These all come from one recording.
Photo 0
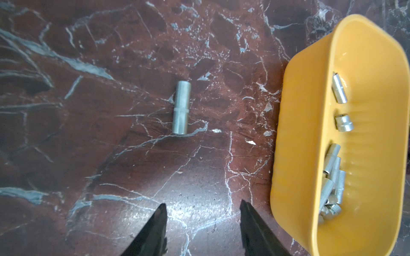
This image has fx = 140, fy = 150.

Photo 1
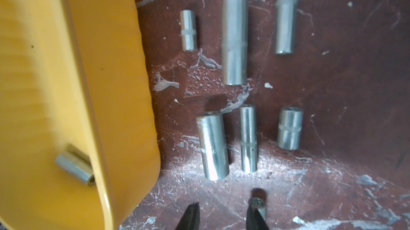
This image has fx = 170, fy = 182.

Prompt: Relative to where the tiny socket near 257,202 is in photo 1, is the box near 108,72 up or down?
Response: up

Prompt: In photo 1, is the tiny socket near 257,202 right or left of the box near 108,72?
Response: right

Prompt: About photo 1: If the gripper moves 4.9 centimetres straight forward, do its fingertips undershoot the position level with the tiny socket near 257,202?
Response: nope

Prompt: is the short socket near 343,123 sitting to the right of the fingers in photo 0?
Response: yep

